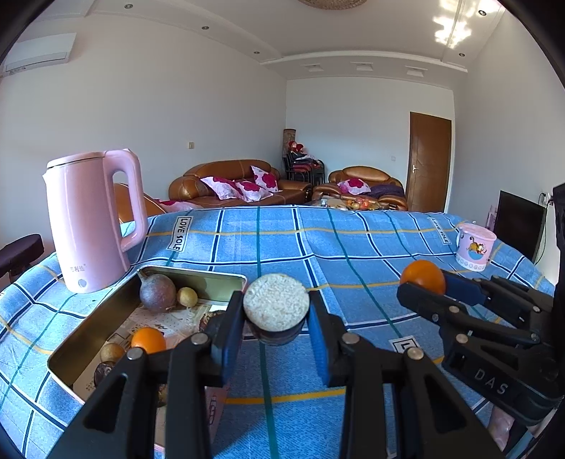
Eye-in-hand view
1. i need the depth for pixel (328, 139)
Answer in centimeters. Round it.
Approximately 414 cm.
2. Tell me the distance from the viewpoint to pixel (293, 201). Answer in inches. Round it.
Approximately 120 in.
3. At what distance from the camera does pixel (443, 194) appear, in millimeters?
Approximately 3447 mm.
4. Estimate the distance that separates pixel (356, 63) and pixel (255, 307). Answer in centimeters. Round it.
Approximately 434 cm.
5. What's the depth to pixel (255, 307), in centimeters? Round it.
Approximately 10 cm.
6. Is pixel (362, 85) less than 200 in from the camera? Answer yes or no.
Yes.
